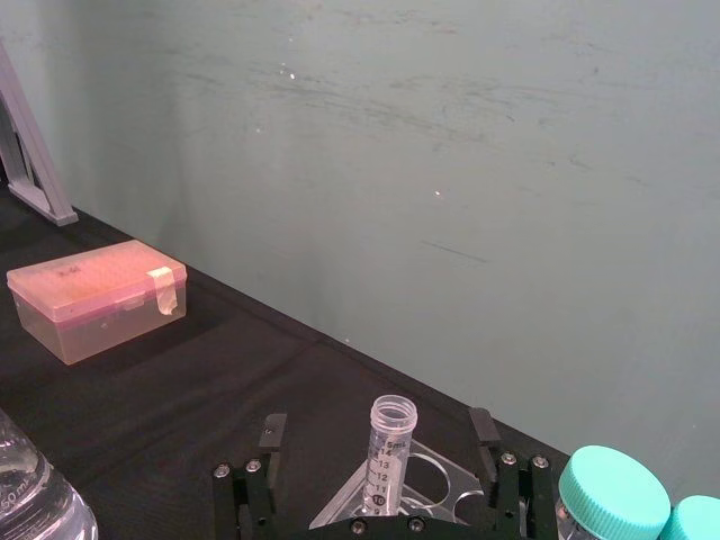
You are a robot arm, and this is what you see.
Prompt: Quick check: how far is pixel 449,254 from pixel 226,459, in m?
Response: roughly 0.514 meters

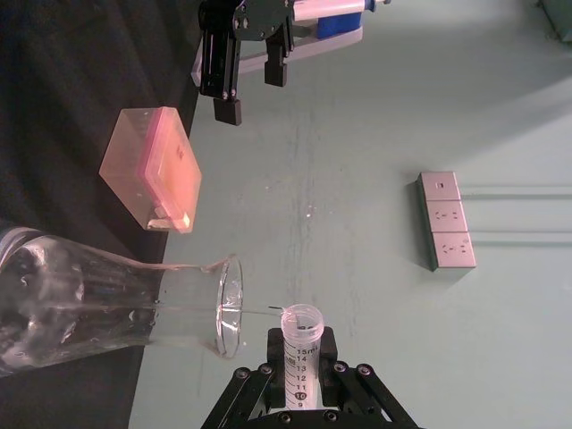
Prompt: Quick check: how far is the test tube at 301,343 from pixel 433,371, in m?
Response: roughly 0.685 meters

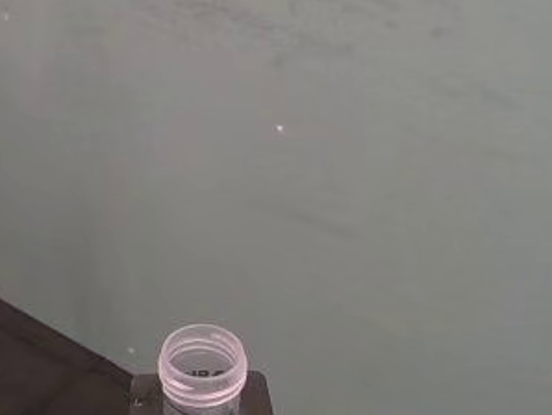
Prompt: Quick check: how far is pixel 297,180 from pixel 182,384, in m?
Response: roughly 0.625 meters

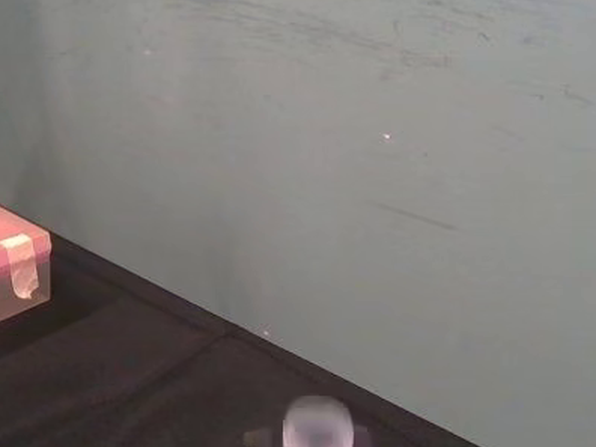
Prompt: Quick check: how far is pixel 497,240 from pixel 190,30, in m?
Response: roughly 0.481 meters

